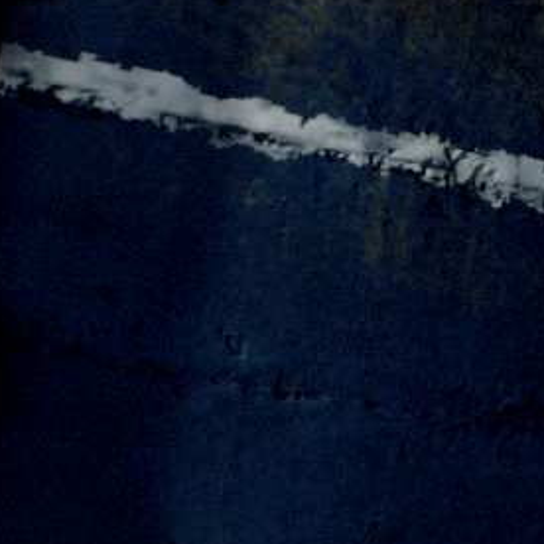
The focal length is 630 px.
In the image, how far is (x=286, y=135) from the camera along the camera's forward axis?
2.91 feet

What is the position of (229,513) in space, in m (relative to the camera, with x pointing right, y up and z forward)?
(-0.05, -0.32, 0.94)

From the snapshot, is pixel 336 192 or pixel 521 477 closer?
pixel 336 192

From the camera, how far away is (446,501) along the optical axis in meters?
0.96

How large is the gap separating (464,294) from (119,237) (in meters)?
0.50

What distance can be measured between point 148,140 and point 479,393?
601 millimetres

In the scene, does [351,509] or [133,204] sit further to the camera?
[351,509]

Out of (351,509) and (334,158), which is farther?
(351,509)

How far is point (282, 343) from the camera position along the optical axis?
920mm

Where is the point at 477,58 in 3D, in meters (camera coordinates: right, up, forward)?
(0.31, 0.32, 0.89)

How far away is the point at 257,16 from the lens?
864mm

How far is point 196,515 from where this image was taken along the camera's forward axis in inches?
37.0

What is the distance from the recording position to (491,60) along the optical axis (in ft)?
2.91

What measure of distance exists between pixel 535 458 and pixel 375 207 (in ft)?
1.47

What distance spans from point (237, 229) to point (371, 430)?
1.13 ft

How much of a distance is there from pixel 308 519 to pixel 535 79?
0.72 meters

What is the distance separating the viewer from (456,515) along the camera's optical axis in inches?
37.9

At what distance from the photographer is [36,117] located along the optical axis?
2.85 feet

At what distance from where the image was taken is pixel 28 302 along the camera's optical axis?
0.90 meters

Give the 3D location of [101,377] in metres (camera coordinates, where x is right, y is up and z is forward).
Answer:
(-0.22, -0.13, 0.91)

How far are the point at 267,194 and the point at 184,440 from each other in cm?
35
